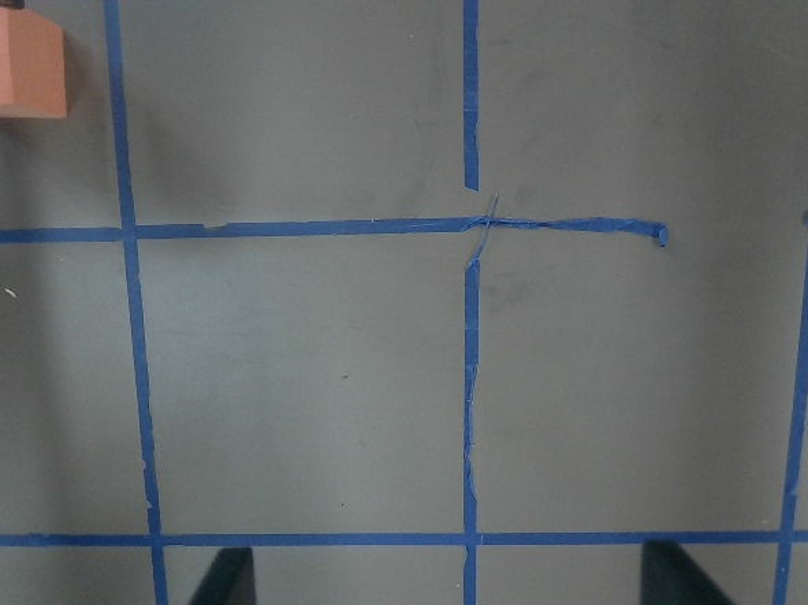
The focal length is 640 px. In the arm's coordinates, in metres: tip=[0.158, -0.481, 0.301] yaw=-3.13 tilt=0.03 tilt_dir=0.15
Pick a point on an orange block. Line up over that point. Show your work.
Orange block: at (8, 48)
Where the gripper would land: (429, 362)
Gap right in the picture ≈ -0.249 m
Gap up in the picture ≈ 0.209 m
Picture right, in the arm's axes = (cos(yaw), sin(yaw)) = (cos(-3.13), sin(-3.13)) = (-1.000, -0.012)
Picture up, in the arm's axes = (-sin(yaw), cos(yaw)) = (0.012, -1.000)
Move = gap right · picture right + gap up · picture up = -0.249 · (-1.000, -0.012) + 0.209 · (0.012, -1.000) = (0.252, -0.206) m
Target = tip + move = (0.158, -0.481) + (0.252, -0.206) = (0.410, -0.687) m
Distance to move = √(0.252² + (-0.206)²) = 0.325 m
Lined up before moving (within 0.02 m)? 0.325 ≥ 0.02, so no
